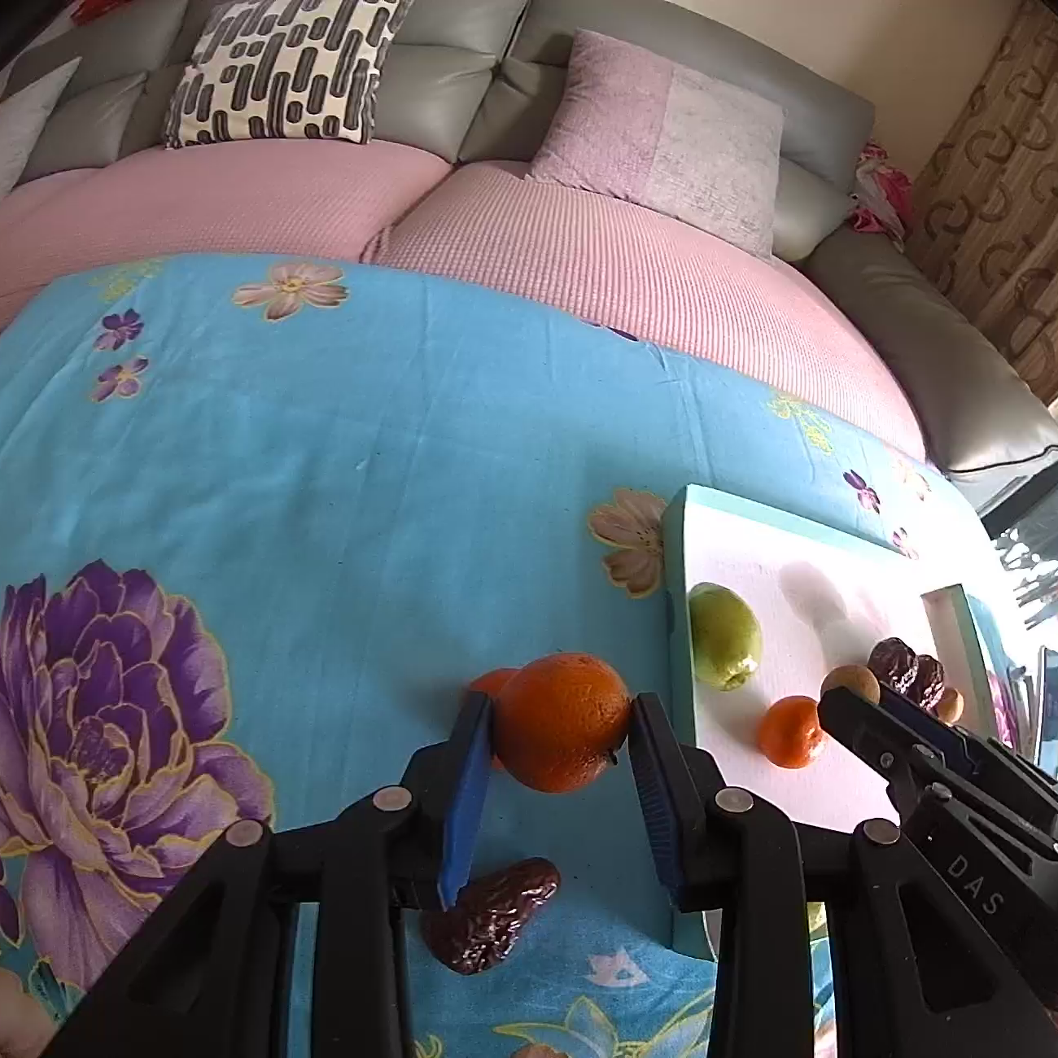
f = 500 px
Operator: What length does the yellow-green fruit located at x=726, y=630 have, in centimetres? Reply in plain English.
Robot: The overall length of the yellow-green fruit located at x=726, y=630 works out to 5 centimetres.
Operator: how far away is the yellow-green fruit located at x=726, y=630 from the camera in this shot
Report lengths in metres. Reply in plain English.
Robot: Looking through the camera, the yellow-green fruit located at x=726, y=630 is about 0.21 metres away.
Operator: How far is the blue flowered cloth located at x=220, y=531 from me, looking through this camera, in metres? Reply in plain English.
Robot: The blue flowered cloth located at x=220, y=531 lies at roughly 0.19 metres from the camera.
